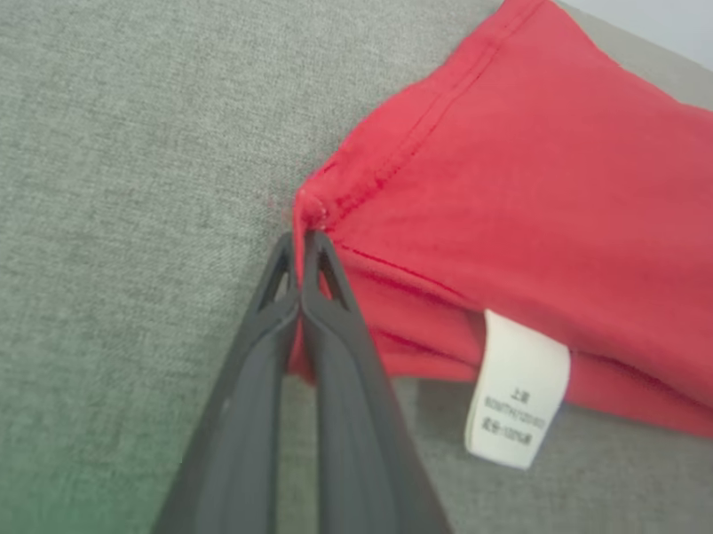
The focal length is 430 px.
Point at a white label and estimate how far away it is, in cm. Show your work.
Pixel: (526, 364)
Opposite edges: (506, 465), (529, 329)
Size in pixels = √((529 - 506)² + (465 - 329)²) = 138 px
True size ≈ 3.8 cm
Depth = focal length × true size / size in pixels = 430 × 3.8 / 138 = 11.8 cm
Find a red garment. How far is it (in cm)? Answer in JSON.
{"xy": [542, 195], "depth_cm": 15.9}
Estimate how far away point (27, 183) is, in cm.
11.0
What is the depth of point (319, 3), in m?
0.186
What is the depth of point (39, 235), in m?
0.104
